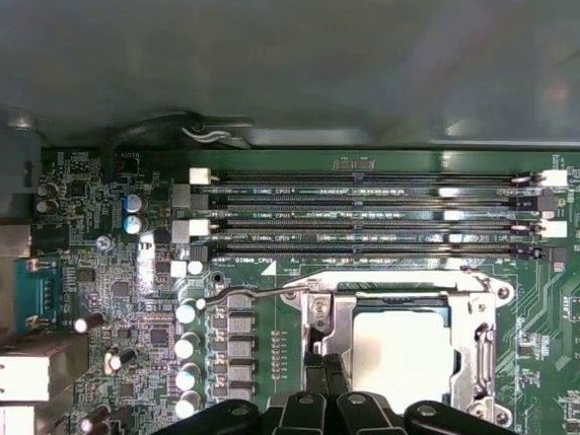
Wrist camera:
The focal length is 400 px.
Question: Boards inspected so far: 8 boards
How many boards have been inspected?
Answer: So far, 8 boards have been inspected.

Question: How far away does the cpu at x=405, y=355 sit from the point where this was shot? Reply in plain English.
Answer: The estimated depth of the cpu at x=405, y=355 from the camera is 6.6 inches.

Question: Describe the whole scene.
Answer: A green circuit board sits inside a grey metal case, with a row of long memory slots near the top. Below them is a processor in a silver metal socket frame, with capacitors and small components to the left. A black gripper reaches in from the bottom edge.

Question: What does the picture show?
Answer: It shows a black gripper over a green computer motherboard with a processor socket and memory slots.

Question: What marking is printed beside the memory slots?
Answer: White DIMM and CPU labels

